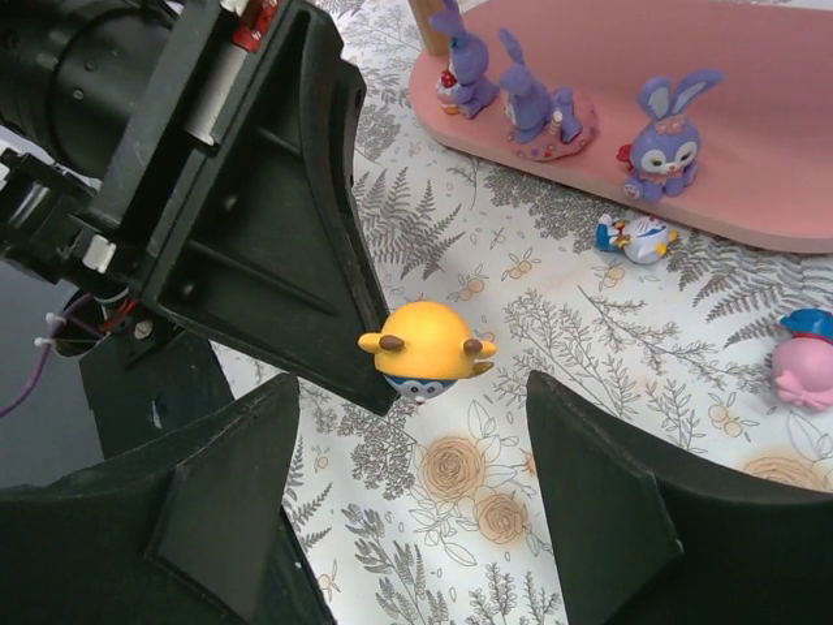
Could a parallel gripper set to 56 mm close around the toy?
Yes.
Depth reading at the toy (millimeters)? Roughly is fine. Tell me briefly.
I'd say 139 mm.
